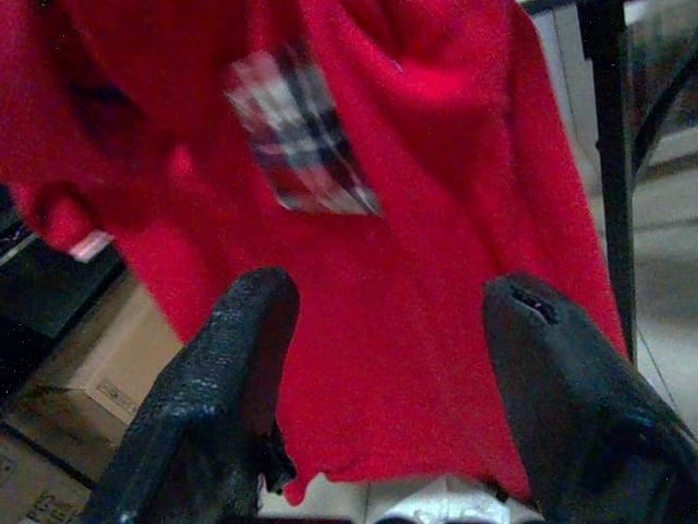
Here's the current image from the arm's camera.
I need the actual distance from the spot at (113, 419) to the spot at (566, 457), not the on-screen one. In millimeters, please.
Roughly 943 millimeters in a straight line.

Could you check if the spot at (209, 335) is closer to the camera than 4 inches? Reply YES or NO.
YES

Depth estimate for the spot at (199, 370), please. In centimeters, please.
I'd say 6.4 centimeters.

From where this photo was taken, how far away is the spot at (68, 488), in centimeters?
The spot at (68, 488) sits about 89.9 centimeters away.

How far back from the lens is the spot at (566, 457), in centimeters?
The spot at (566, 457) sits about 6.7 centimeters away.

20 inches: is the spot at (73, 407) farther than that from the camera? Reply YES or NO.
YES

